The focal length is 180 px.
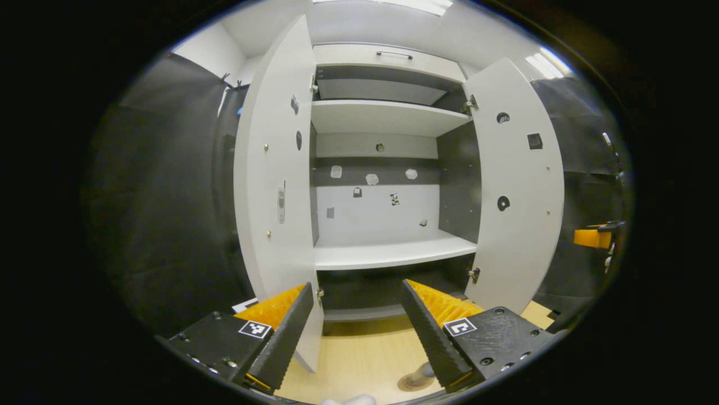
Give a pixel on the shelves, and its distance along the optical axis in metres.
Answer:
[387, 253], 0.455 metres

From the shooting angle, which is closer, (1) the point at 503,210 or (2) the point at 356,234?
(1) the point at 503,210

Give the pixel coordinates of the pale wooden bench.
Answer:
(365, 354)

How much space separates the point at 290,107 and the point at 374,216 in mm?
523

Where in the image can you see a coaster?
(413, 385)

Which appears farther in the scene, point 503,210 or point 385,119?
point 385,119

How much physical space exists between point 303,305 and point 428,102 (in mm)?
805

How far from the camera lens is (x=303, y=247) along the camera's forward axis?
296 mm

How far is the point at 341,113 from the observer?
0.44 metres

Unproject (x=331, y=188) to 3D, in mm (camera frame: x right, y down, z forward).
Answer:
(-96, -67, 636)

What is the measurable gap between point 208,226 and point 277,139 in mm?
803

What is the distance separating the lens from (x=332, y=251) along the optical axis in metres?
0.48

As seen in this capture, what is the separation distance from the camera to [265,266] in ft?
0.49

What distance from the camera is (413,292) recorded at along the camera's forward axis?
12.1cm

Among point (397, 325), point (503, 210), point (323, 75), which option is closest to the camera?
point (503, 210)

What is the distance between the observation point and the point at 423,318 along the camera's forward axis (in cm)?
8.8

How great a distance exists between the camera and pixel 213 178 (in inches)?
26.84

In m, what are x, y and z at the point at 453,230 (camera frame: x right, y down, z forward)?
(0.347, 0.107, 0.585)

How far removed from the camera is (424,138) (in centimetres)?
64.7

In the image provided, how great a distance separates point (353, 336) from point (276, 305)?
1.659ft
